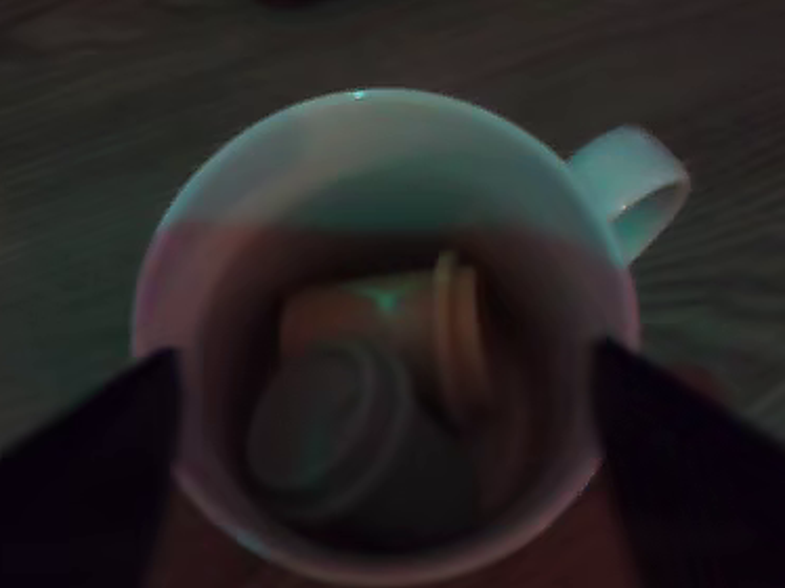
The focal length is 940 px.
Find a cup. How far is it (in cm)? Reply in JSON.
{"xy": [349, 185], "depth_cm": 18.8}
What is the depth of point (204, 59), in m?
0.28
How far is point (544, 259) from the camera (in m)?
0.17
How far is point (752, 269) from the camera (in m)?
0.23
